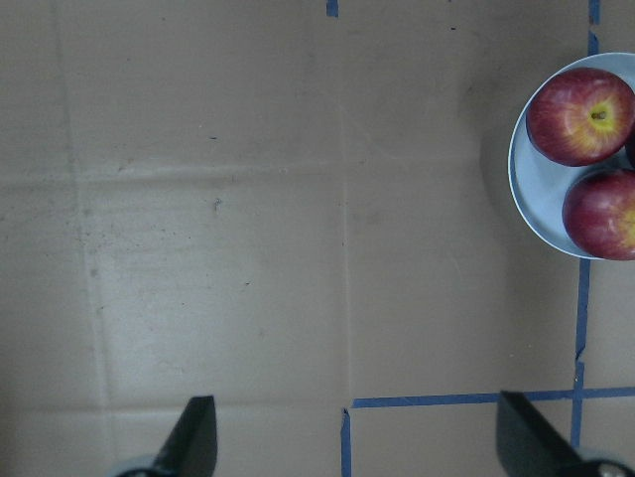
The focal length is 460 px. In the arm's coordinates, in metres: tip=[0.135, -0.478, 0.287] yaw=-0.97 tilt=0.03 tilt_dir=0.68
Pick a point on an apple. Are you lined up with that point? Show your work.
Apple: pixel (580, 114)
Going straight down, the gripper lands at: (333, 273)
Error right in the picture ≈ 0.191 m
Error up in the picture ≈ 0.132 m
Picture right, in the arm's axes = (cos(yaw), sin(yaw)) = (cos(-0.97), sin(-0.97)) = (0.565, -0.825)
Picture up, in the arm's axes = (-sin(yaw), cos(yaw)) = (0.825, 0.565)
Move = error right · picture right + error up · picture up = 0.191 · (0.565, -0.825) + 0.132 · (0.825, 0.565) = (0.217, -0.083) m
Target = tip + move = (0.135, -0.478) + (0.217, -0.083) = (0.352, -0.561) m
Length of the move = √(0.217² + (-0.083)²) = 0.232 m
Lined up (within 0.02 m)? 0.232 ≥ 0.02, so no
